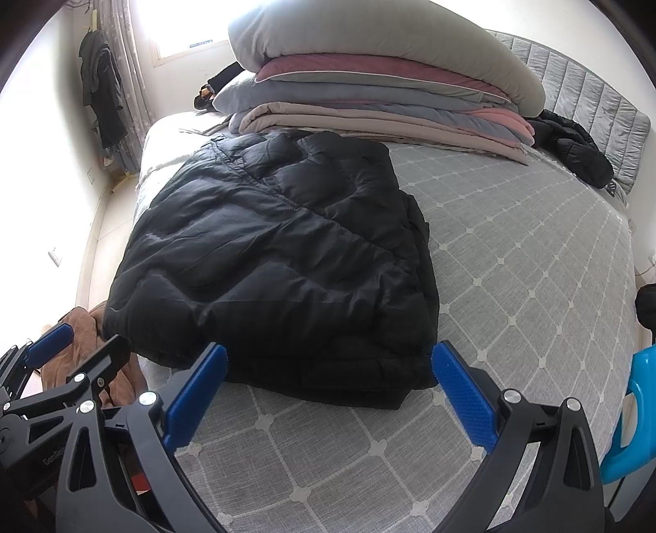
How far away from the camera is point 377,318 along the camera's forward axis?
14.2 cm

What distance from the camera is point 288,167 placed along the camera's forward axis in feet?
0.691

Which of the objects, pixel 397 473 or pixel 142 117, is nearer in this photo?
pixel 397 473

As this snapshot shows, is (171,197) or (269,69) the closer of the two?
(171,197)

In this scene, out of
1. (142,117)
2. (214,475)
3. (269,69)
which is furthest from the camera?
(142,117)

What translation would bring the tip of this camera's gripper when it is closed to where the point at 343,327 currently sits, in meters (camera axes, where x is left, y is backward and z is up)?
(-0.010, -0.008, 0.006)

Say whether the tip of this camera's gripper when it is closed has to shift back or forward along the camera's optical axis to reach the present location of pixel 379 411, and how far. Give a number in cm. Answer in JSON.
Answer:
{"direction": "forward", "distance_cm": 4.4}

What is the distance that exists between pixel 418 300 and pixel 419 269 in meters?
0.040

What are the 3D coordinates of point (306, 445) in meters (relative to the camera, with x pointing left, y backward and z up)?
(0.012, -0.155, -0.129)

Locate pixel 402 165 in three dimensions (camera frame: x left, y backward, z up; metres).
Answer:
(-0.151, -0.434, 0.204)

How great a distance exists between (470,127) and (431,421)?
60.8cm

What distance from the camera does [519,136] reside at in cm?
41.7

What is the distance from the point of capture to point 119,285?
0.502ft

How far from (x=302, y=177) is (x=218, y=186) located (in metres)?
0.072

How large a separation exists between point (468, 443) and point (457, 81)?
2.032 feet

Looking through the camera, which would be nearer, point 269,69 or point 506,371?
point 506,371

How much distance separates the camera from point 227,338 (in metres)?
0.132

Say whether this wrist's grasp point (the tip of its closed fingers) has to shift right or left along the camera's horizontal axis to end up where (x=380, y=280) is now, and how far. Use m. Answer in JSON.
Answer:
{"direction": "right", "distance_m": 0.034}

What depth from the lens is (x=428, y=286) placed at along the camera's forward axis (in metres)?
0.177

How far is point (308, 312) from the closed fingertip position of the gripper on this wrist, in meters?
0.018

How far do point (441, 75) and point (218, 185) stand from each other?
51.3 cm

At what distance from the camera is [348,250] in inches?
6.34

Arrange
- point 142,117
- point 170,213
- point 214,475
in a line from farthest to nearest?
1. point 142,117
2. point 170,213
3. point 214,475

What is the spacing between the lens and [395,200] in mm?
213

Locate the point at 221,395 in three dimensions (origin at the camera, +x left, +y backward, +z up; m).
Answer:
(0.084, -0.179, -0.102)

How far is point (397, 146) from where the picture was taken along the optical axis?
0.493m

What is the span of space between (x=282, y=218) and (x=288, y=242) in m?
0.024
